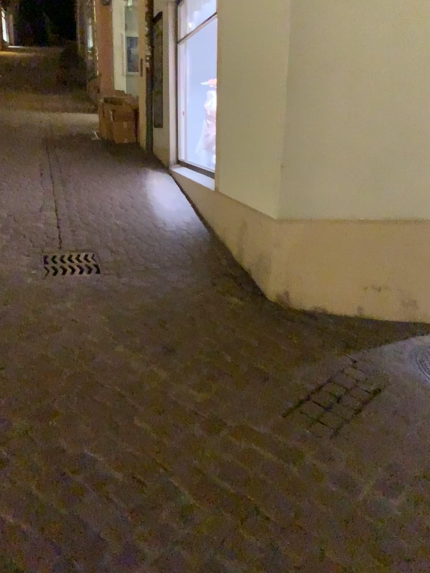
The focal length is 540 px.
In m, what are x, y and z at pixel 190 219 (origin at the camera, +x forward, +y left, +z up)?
(4.73, 0.22, 0.59)

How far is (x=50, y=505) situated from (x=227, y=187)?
289cm

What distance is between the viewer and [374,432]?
2152 millimetres

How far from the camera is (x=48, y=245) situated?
13.1ft

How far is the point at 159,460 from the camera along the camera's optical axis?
1.90 m

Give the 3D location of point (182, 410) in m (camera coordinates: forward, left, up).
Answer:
(2.18, 0.13, -0.50)

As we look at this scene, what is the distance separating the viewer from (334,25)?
9.13 ft

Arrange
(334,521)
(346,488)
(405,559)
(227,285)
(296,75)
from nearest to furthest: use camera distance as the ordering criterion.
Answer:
(405,559), (334,521), (346,488), (296,75), (227,285)

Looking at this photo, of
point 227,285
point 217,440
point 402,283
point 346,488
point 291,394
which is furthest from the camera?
point 227,285

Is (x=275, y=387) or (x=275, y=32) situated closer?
(x=275, y=387)

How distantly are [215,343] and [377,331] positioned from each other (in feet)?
3.19

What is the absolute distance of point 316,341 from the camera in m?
2.85

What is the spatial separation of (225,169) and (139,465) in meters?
2.74

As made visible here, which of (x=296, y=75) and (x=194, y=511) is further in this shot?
(x=296, y=75)

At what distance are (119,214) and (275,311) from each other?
224cm

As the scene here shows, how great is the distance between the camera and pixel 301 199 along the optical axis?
10.1ft

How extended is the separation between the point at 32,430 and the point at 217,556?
2.72 ft

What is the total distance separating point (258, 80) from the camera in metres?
3.17

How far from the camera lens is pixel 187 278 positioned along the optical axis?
3.48m

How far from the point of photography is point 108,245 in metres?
4.04

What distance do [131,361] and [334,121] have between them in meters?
1.68

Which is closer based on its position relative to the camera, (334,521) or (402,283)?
(334,521)

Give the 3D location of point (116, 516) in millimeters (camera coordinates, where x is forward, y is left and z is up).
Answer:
(1649, 298, -693)
